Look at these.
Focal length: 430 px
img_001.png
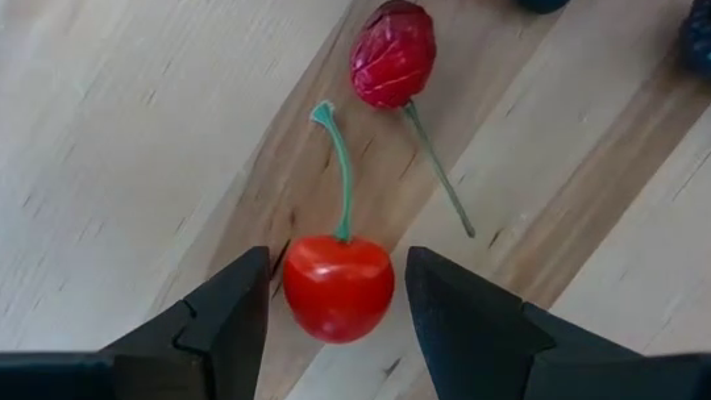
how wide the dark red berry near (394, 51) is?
about 0.7 in
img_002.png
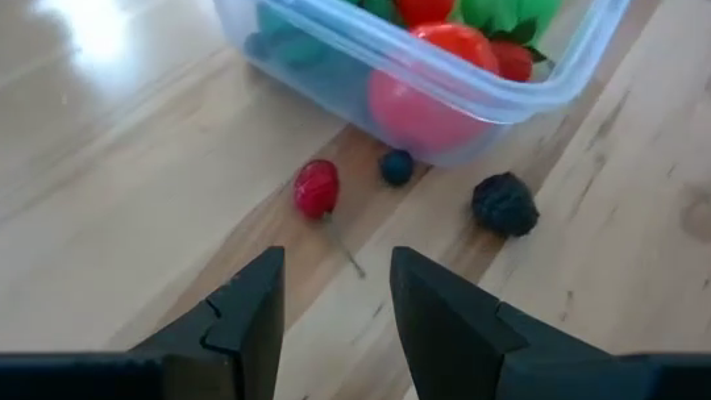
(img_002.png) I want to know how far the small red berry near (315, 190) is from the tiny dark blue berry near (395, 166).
about 1.6 in
